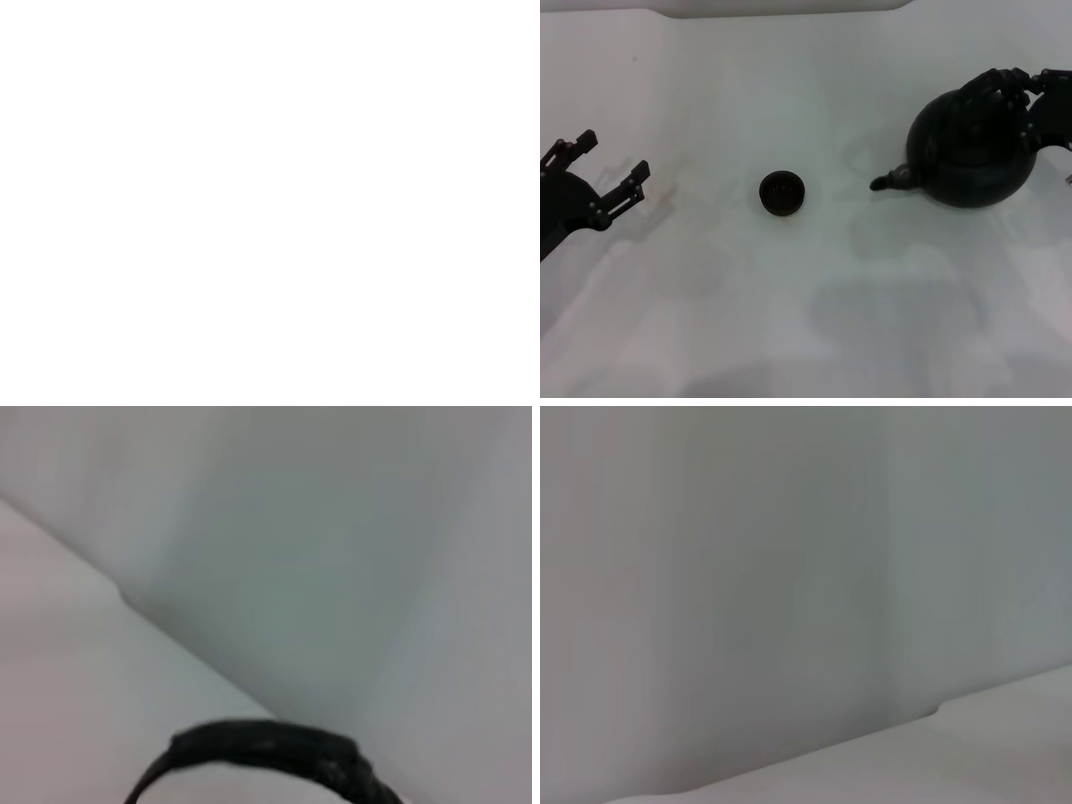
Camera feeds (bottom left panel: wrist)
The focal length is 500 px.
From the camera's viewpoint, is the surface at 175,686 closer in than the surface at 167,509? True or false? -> True
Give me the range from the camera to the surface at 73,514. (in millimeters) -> 664
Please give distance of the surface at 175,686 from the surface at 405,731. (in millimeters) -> 217
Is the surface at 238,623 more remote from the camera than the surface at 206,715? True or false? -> True
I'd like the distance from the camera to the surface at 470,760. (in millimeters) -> 442
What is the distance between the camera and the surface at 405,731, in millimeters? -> 466
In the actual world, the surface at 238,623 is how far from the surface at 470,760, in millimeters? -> 261
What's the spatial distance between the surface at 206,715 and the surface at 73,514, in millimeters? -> 367
